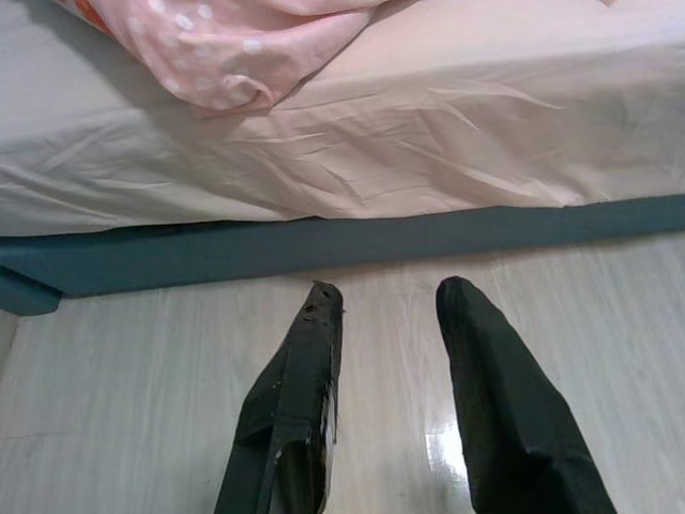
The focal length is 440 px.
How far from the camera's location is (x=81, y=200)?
540mm

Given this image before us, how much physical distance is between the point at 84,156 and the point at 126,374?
1.405ft

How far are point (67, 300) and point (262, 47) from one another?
0.691m

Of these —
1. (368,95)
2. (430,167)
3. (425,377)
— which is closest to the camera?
(368,95)

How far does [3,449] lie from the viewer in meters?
0.726

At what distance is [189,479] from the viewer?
688 millimetres

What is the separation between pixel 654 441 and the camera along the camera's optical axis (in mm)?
648

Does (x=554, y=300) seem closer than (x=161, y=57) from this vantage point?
No

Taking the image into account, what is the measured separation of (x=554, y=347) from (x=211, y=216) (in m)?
0.584

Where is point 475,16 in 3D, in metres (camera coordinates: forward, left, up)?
(0.482, -0.141, 0.269)

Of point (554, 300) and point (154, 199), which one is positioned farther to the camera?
point (554, 300)

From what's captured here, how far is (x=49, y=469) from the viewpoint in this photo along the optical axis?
27.88 inches

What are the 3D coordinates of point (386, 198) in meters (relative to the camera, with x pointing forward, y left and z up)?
(0.569, -0.050, 0.078)

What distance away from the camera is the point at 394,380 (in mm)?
719

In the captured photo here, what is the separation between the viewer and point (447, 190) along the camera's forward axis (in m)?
0.577

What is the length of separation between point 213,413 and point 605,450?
0.610m

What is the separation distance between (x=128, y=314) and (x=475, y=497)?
86.1 cm

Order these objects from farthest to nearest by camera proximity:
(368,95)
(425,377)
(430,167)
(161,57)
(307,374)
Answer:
(425,377), (430,167), (368,95), (161,57), (307,374)

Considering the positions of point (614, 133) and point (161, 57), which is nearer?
point (161, 57)

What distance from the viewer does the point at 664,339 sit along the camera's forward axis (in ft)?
2.374

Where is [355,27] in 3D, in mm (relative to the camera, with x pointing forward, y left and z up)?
(460, -8, 246)

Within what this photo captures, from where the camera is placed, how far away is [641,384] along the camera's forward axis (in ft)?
2.262

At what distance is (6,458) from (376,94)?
82.0cm
